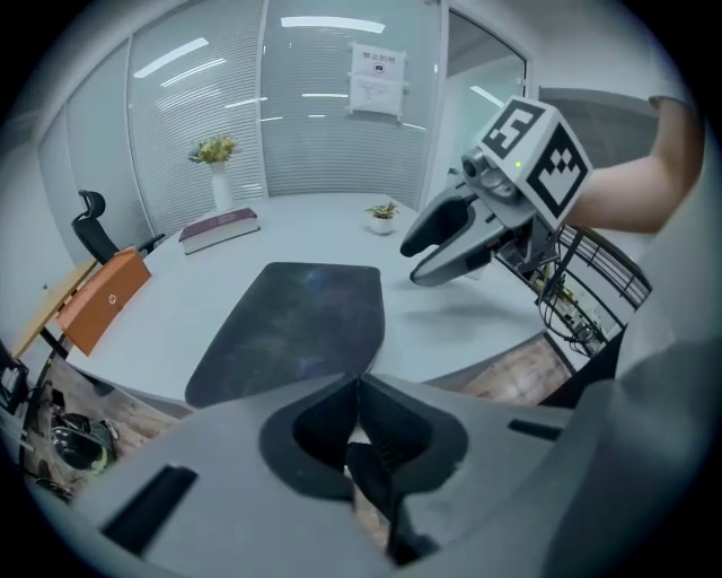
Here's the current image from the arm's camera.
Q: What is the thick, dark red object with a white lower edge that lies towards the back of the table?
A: A book.
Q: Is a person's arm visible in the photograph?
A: Yes, on the right.
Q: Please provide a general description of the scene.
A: The photograph shows a white table in an office-like room with glass partitions and blinds, seen through a wide-angle lens. On the table are a dark mat, a thick book, an orange box-like object, a vase of flowers and a small potted plant. A gripper with black-and-white square markers extends from the right, and another gripper occupies the foreground.
Q: Which one's nearer, the mat @ (296, 327) or the spot at pixel (428, 272)?
A: spot at pixel (428, 272)
Q: Please report the distance between the lens and the spot at pixel (231, 343). In inches, please. Digits only.
A: 6.5
